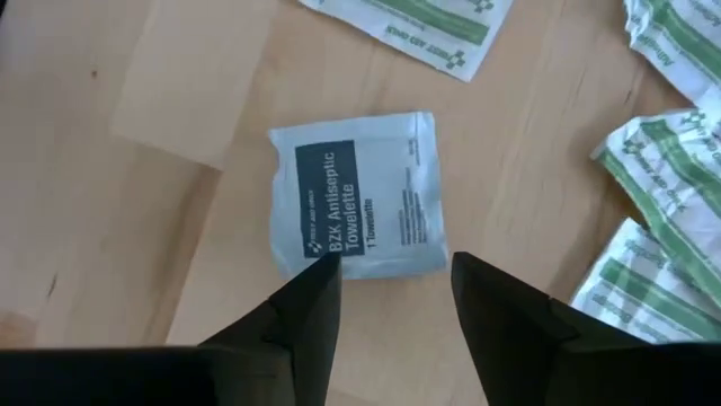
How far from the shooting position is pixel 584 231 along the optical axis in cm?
11.4

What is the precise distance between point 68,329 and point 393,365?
0.110 metres

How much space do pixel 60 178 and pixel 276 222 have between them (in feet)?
0.255

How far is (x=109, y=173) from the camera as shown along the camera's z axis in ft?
0.404

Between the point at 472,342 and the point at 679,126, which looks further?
the point at 679,126

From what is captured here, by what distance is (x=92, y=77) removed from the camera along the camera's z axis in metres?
0.125

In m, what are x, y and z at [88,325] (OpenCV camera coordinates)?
(-0.094, 0.041, 0.122)

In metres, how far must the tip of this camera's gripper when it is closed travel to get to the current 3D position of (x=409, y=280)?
0.010

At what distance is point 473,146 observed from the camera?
0.385ft

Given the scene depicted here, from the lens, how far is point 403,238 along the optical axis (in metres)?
0.116

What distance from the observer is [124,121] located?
0.124 m

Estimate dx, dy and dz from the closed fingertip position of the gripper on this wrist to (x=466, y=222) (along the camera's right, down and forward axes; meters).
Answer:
(0.022, -0.012, 0.008)

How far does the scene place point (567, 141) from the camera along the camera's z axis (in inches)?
4.55

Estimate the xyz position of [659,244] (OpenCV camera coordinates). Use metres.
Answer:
(0.090, 0.013, 0.111)

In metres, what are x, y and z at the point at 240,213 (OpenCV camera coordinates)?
(-0.042, 0.003, 0.120)

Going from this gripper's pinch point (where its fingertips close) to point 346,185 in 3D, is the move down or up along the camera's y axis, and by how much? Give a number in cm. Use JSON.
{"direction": "up", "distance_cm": 2.4}

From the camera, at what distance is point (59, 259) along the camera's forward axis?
12.3cm

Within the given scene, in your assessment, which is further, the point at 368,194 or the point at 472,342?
the point at 368,194

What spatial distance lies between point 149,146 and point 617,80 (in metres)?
0.155

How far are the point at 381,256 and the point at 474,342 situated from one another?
3.8 cm

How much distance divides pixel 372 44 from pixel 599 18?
0.240ft

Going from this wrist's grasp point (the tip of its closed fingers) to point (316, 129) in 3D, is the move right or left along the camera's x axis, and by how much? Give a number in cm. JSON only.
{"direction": "left", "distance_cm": 2.7}

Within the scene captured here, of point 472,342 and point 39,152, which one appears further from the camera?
point 39,152

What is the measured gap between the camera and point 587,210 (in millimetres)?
114

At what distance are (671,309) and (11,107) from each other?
22.7 centimetres
